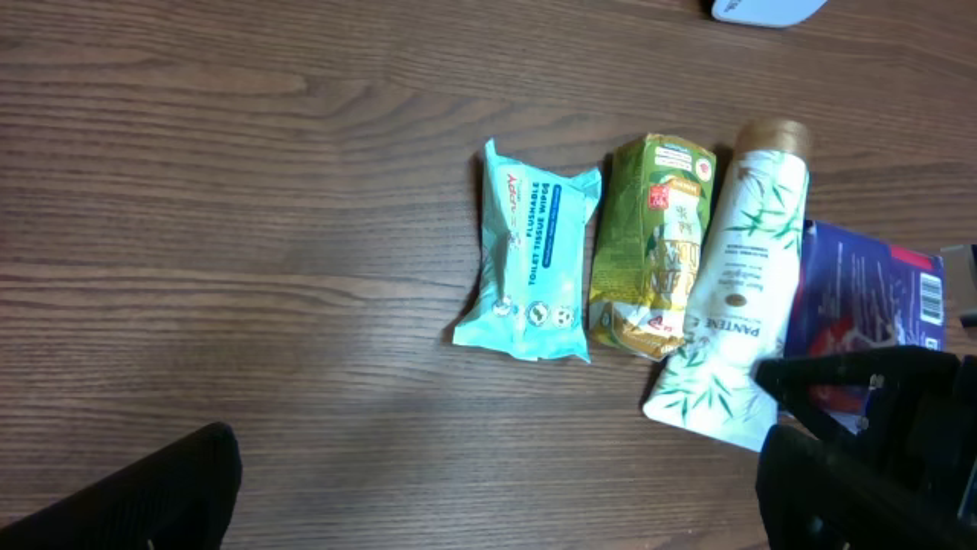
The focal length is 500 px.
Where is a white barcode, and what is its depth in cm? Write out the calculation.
Position in the image: (931, 284)
Edge pixels: (931, 275), (931, 323)
Apparent size = 323 - 275 = 48 px
Real size: about 3.2 cm
Distance from the camera = focal length * real size / apparent size = 500 * 3.2 / 48 = 33.3 cm
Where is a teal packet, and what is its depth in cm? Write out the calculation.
Position in the image: (524, 320)
Edge pixels: (519, 358), (550, 173)
Apparent size = sqrt((550 - 519)^2 + (358 - 173)^2) = 188 px
Real size: about 11.0 cm
Distance from the camera = focal length * real size / apparent size = 500 * 11.0 / 188 = 29.3 cm
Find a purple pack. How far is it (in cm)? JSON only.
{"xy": [870, 289], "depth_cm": 31.0}
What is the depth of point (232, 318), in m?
0.28
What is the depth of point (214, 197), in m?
0.28
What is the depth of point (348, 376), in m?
0.29
